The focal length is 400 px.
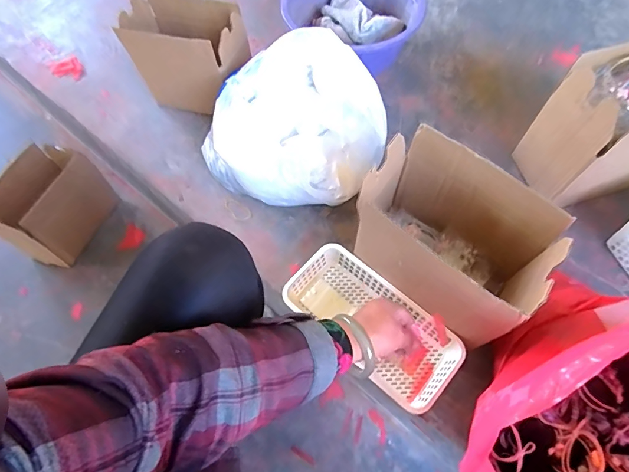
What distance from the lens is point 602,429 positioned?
1.563 feet

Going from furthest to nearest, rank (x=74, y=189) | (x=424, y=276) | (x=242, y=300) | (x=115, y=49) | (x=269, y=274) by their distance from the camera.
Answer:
(x=115, y=49), (x=74, y=189), (x=269, y=274), (x=424, y=276), (x=242, y=300)

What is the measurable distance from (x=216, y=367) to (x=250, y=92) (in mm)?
517

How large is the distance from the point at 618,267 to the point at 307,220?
1.755 feet

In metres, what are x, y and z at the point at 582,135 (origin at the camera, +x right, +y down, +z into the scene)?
(0.402, -0.150, 0.600)

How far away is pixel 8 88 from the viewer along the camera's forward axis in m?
1.131

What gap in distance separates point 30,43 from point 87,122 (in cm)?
33.9

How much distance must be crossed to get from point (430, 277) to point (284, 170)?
28.7 cm

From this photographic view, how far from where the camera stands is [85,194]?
834 mm

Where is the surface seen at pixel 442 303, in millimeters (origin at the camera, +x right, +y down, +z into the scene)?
(166, 88, 520)

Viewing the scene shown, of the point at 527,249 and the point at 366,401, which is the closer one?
the point at 527,249

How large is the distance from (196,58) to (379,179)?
44.8 centimetres

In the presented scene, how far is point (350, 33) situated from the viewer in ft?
2.786

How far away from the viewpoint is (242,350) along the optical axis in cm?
35.5

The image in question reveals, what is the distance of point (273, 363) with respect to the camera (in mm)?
368

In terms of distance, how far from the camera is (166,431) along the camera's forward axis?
289 millimetres

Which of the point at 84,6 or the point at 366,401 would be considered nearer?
the point at 366,401

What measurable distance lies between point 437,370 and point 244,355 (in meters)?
0.352

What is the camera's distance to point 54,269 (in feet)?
2.942

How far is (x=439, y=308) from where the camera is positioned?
1.736 ft

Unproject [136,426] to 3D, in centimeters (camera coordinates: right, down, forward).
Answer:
(-11.8, 12.6, 26.6)

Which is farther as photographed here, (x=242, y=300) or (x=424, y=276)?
(x=424, y=276)

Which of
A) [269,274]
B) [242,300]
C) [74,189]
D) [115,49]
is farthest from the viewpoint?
[115,49]
